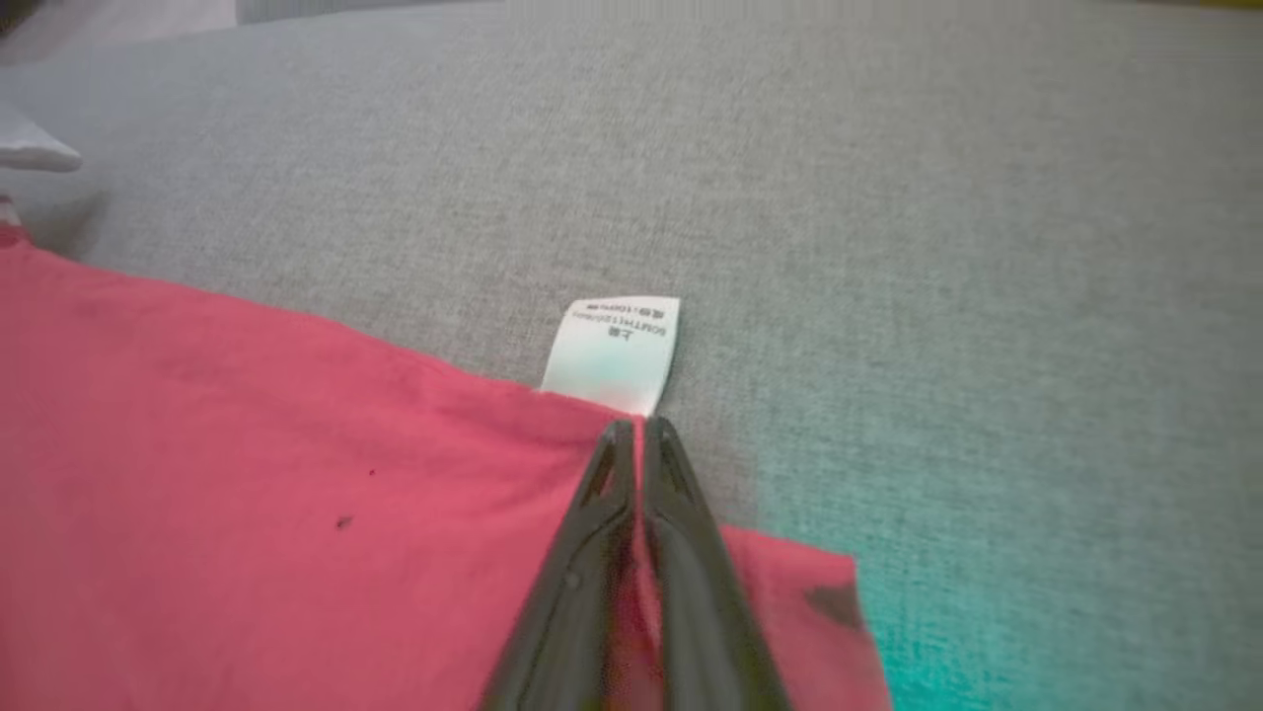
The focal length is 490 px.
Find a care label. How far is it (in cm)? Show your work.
Pixel: (614, 353)
Opposite edges: (557, 330), (672, 360)
Apparent size = √((672 − 557)² + (360 − 330)²) = 119 px
Actual size ≈ 2.8 cm
Distance = focal length × actual size / apparent size = 490 × 2.8 / 119 = 11.5 cm
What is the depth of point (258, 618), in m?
0.091
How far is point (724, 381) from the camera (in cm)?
10.9
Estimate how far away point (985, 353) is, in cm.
10.6
